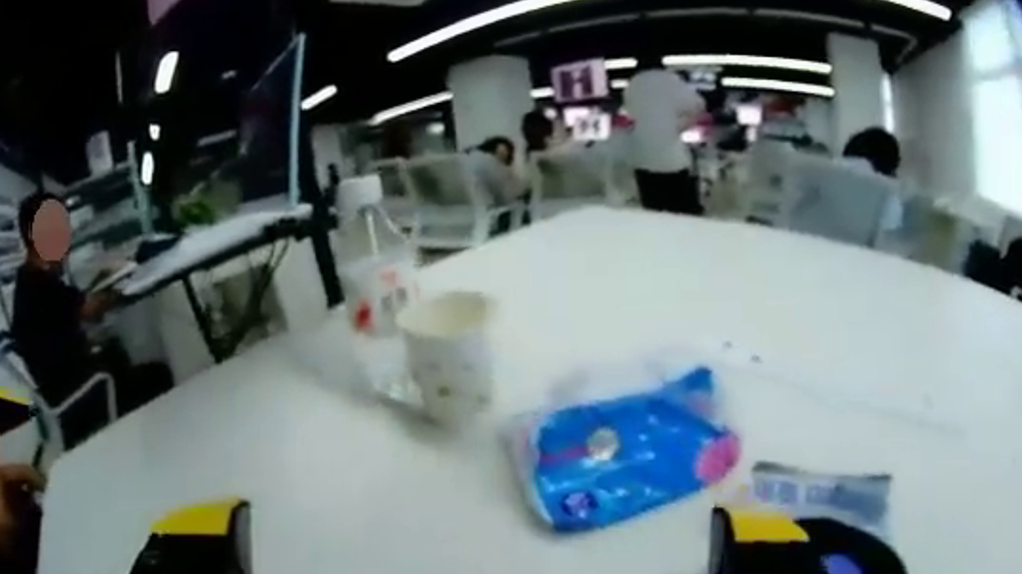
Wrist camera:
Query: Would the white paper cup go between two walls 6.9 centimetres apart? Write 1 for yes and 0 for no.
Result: 1
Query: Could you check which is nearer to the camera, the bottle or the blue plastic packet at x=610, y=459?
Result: That's the blue plastic packet.
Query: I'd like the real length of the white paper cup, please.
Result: Estimated 9.7 centimetres.
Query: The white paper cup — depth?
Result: Depth: 25.3 centimetres.
